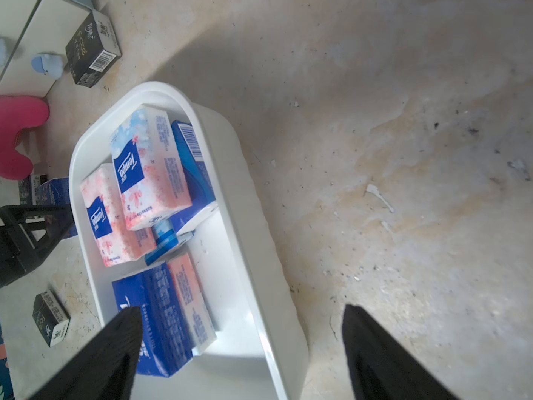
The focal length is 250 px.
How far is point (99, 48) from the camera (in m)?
0.26
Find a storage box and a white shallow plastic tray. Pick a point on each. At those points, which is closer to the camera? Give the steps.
Storage box: pixel (93, 50), depth ≈ 26.4 cm
White shallow plastic tray: pixel (249, 371), depth ≈ 21.6 cm
Comparison: 21.6 < 26.4
Closer: white shallow plastic tray
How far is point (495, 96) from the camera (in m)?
0.13
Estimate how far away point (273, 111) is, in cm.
19.2
